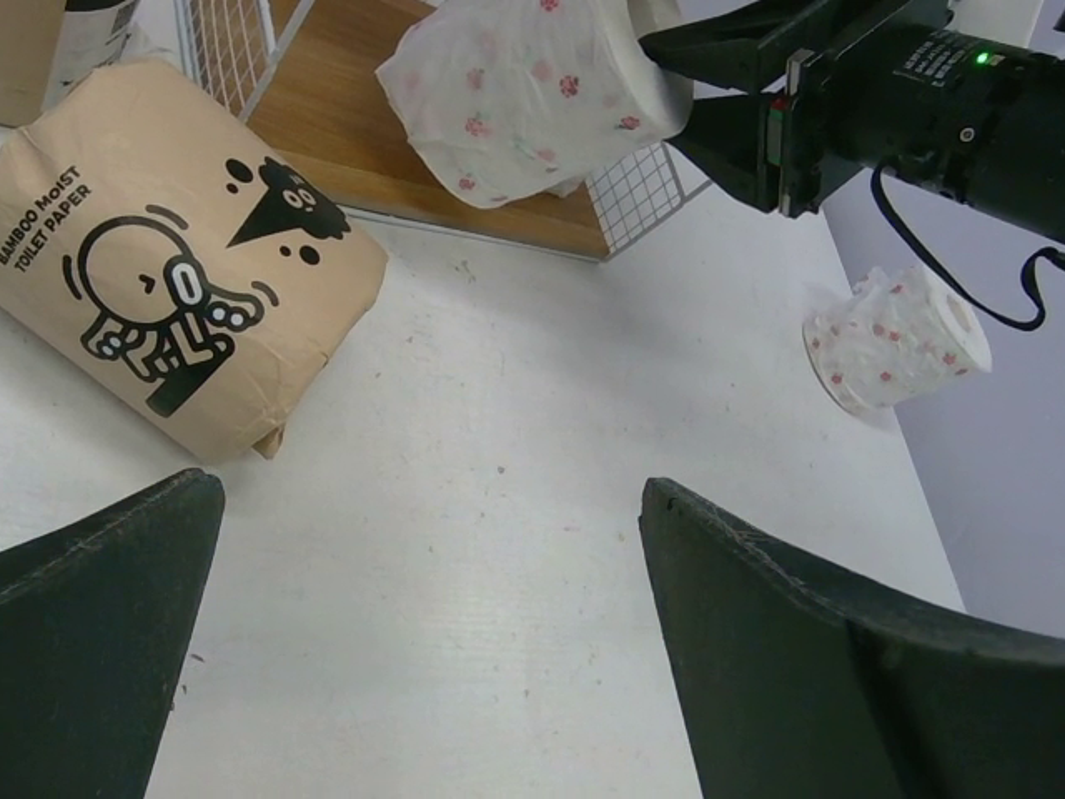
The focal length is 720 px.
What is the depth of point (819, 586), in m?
0.087
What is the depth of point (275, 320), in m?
0.233
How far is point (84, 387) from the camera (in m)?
0.281
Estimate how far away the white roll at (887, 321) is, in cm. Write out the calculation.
True span ≈ 11.9 cm
Edge pixels: (871, 274), (914, 395)
Apparent span = √((914 − 871)² + (395 − 274)²) = 128 px
Distance = focal length × true span ÷ apparent span = 720 × 11.9 ÷ 128 = 66.9 cm
